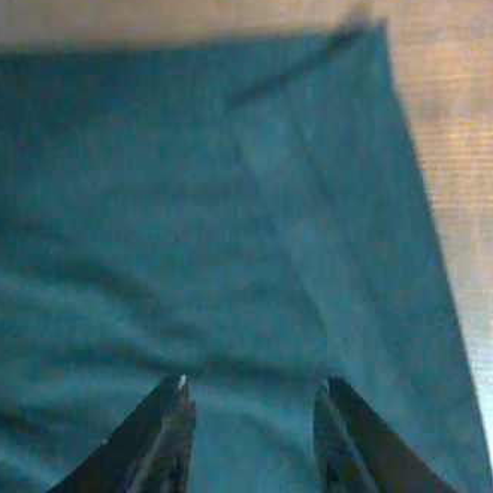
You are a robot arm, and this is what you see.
how far left or right do the fingers have to go to be in line with the navy garment near column 81, row 223
left by 8.0 centimeters
How far to go forward till I'm level with the navy garment near column 81, row 223?
13.3 centimeters
